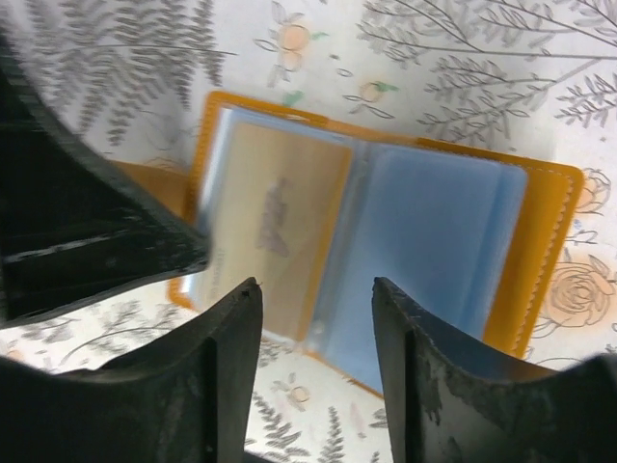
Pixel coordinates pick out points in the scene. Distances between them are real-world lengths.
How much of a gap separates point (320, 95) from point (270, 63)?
0.028 metres

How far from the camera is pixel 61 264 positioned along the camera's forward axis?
14.4cm

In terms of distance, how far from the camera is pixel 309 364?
0.631 ft

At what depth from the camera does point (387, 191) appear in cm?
16.3

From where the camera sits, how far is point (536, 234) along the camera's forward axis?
0.158 m

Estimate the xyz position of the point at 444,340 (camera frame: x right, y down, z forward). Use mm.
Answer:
(29, 23, 87)

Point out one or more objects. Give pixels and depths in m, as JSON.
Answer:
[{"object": "holder", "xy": [548, 252], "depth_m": 0.159}, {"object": "beige card", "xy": [273, 222], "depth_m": 0.179}, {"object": "blue card", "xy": [427, 252], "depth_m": 0.157}]

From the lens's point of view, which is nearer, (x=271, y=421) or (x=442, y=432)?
(x=442, y=432)

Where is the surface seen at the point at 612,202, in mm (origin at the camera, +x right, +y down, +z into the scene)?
(114, -11, 153)

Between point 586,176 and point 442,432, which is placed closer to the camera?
point 442,432

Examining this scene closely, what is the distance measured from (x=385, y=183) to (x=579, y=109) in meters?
0.078

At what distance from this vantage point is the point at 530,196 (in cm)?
15.8

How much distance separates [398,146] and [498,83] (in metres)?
0.047

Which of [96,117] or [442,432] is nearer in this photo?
[442,432]

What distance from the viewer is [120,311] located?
220 millimetres

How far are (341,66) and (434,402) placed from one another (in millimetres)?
147

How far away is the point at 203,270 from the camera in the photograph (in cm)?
18.5

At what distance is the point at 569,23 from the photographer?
0.153 meters
